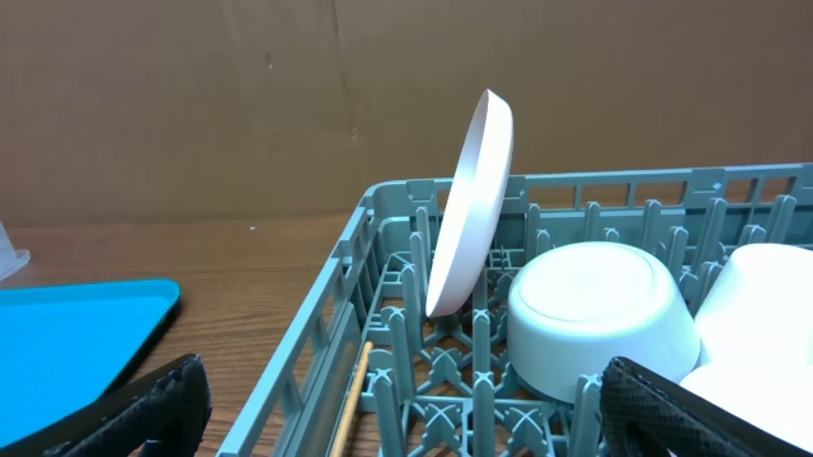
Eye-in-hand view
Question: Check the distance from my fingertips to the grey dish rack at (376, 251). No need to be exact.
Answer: About 344 millimeters.

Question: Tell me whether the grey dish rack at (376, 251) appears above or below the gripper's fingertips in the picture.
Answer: In the picture, the grey dish rack at (376, 251) is above the gripper's fingertips.

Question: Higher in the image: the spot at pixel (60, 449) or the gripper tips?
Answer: The gripper tips are higher in the image.

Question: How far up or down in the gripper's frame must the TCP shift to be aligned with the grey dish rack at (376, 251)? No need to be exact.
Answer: Move the gripper 135 millimeters down.

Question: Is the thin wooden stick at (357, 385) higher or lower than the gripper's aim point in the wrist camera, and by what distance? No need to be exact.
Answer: Move 161 millimeters down.

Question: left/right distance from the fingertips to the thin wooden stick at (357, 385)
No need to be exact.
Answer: Something like 34 millimeters to the left.

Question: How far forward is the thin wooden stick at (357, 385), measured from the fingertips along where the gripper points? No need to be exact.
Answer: Still 155 millimeters.

